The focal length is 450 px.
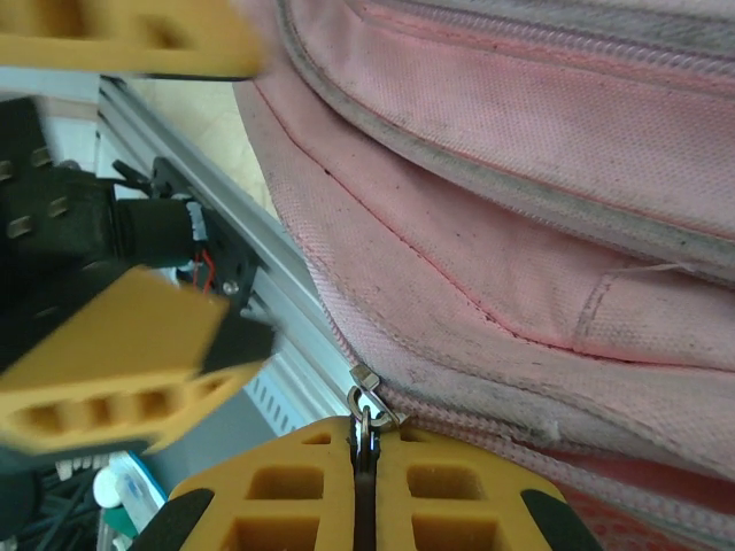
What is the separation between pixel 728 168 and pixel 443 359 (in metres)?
0.059

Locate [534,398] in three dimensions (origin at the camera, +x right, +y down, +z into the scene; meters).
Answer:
(0.029, 0.022, 0.077)

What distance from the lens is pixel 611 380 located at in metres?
0.076

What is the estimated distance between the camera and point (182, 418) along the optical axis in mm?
111

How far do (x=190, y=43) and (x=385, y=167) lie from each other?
2.07 inches

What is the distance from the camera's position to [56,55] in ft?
0.224

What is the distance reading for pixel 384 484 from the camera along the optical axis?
64 millimetres

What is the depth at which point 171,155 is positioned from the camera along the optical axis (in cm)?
45.4

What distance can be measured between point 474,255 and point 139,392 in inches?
3.33

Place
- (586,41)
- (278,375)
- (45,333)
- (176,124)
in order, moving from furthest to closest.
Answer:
(176,124) → (278,375) → (45,333) → (586,41)

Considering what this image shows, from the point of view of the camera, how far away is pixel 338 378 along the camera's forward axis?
0.993 ft

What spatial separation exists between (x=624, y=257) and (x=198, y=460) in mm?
502

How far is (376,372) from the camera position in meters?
0.089

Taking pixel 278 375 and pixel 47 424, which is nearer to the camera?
pixel 47 424

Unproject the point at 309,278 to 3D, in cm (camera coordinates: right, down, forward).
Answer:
(-3.8, 0.4, 31.4)

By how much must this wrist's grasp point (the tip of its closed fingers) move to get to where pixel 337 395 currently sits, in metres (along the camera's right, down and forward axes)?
(-0.019, 0.049, 0.211)

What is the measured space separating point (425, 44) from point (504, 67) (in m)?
0.022

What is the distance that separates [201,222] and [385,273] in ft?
1.119

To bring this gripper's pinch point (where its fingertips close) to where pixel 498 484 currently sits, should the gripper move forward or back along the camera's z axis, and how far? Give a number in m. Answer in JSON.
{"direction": "back", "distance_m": 0.030}

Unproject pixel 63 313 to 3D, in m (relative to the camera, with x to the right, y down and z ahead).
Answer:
(-0.080, 0.011, 0.120)

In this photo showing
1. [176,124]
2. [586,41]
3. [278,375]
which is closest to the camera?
[586,41]

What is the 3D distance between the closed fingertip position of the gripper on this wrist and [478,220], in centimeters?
5.4

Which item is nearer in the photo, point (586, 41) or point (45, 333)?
point (586, 41)

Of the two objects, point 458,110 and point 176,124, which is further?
point 176,124

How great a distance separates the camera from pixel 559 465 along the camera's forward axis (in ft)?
0.246

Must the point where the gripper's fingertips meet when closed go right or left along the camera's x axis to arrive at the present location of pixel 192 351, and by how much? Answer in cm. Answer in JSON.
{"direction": "left", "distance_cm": 4.2}

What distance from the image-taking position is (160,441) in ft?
0.373
